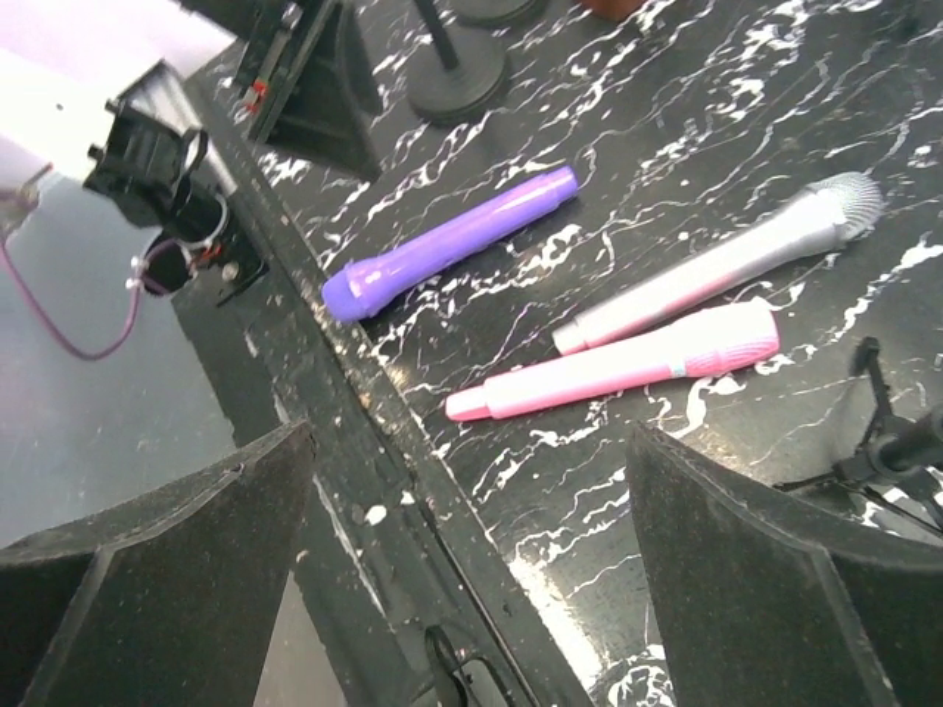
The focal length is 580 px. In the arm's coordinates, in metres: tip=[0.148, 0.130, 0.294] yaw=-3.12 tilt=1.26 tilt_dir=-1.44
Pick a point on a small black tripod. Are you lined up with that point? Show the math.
Small black tripod: pixel (895, 452)
Going straight down, the gripper lands at: (601, 533)
Gap right in the image ≈ 0.150 m
Gap up in the image ≈ 0.022 m
Image right, in the arm's axes = (cos(yaw), sin(yaw)) = (cos(-3.12), sin(-3.12)) = (-1.000, -0.022)
Image up, in the arm's axes = (-sin(yaw), cos(yaw)) = (0.022, -1.000)
Move = gap right * image right + gap up * image up = 0.150 * (-1.000, -0.022) + 0.022 * (0.022, -1.000) = (-0.150, -0.025) m
Goal = tip + move = (0.148, 0.130) + (-0.150, -0.025) = (-0.002, 0.105) m
Distance to move = sqrt((-0.150)^2 + (-0.025)^2) = 0.152 m
Lined up (within 0.02 m)? 0.152 >= 0.02, so no
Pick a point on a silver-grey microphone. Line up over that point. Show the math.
Silver-grey microphone: pixel (843, 205)
Going straight down, the gripper lands at: (601, 533)
Gap right in the image ≈ 0.178 m
Gap up in the image ≈ 0.195 m
Image right, in the arm's axes = (cos(yaw), sin(yaw)) = (cos(-3.12), sin(-3.12)) = (-1.000, -0.022)
Image up, in the arm's axes = (-sin(yaw), cos(yaw)) = (0.022, -1.000)
Move = gap right * image right + gap up * image up = 0.178 * (-1.000, -0.022) + 0.195 * (0.022, -1.000) = (-0.174, -0.199) m
Goal = tip + move = (0.148, 0.130) + (-0.174, -0.199) = (-0.026, -0.069) m
Distance to move = sqrt((-0.174)^2 + (-0.199)^2) = 0.264 m
Lined up before the move (within 0.02 m)? 0.264 >= 0.02, so no
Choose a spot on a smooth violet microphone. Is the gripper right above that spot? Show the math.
Smooth violet microphone: pixel (369, 283)
Going straight down, the gripper lands at: (601, 533)
Gap right in the image ≈ -0.170 m
Gap up in the image ≈ 0.201 m
Image right, in the arm's axes = (cos(yaw), sin(yaw)) = (cos(-3.12), sin(-3.12)) = (-1.000, -0.022)
Image up, in the arm's axes = (-sin(yaw), cos(yaw)) = (0.022, -1.000)
Move = gap right * image right + gap up * image up = -0.170 * (-1.000, -0.022) + 0.201 * (0.022, -1.000) = (0.174, -0.197) m
Goal = tip + move = (0.148, 0.130) + (0.174, -0.197) = (0.322, -0.067) m
Distance to move = sqrt(0.174^2 + (-0.197)^2) = 0.263 m
Lined up (within 0.02 m)? 0.263 >= 0.02, so no
